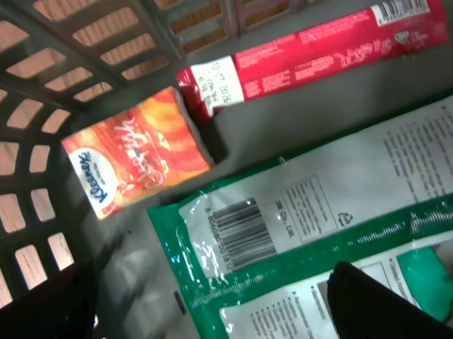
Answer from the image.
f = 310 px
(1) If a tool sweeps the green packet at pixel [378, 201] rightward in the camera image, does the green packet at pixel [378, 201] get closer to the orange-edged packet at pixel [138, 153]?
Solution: no
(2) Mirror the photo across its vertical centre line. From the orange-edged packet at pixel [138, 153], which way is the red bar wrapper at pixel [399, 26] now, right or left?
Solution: left
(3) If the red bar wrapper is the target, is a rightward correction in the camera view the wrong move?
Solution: no
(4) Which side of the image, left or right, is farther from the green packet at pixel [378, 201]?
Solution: left
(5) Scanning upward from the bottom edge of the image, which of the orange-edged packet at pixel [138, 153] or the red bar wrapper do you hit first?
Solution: the orange-edged packet
